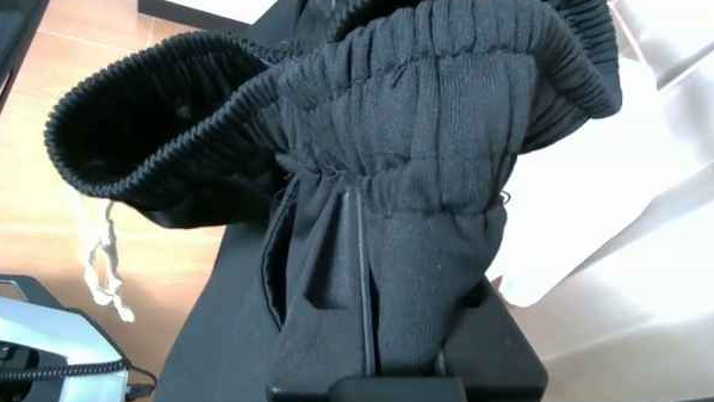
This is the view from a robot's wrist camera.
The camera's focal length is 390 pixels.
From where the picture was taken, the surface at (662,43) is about 23.8 inches away.
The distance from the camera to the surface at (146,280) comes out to 43.0 inches.
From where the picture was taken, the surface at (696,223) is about 21.6 inches away.
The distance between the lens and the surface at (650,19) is 24.3 inches.
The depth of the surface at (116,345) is 30.1 inches.
